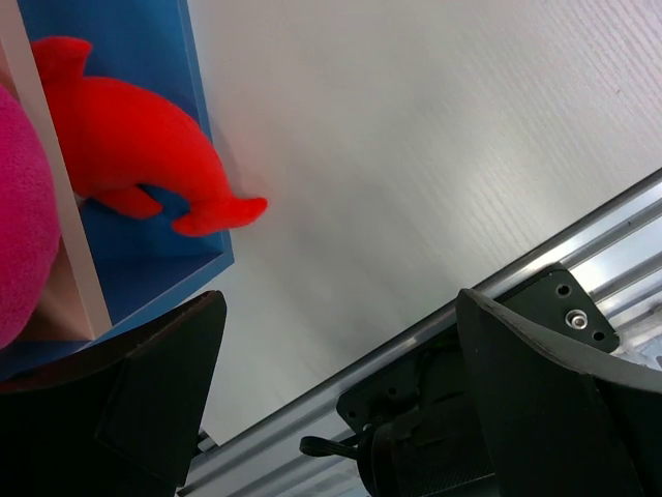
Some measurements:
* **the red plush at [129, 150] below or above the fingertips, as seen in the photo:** Above.
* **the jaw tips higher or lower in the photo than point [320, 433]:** Higher.
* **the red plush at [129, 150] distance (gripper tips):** 16.1 centimeters.
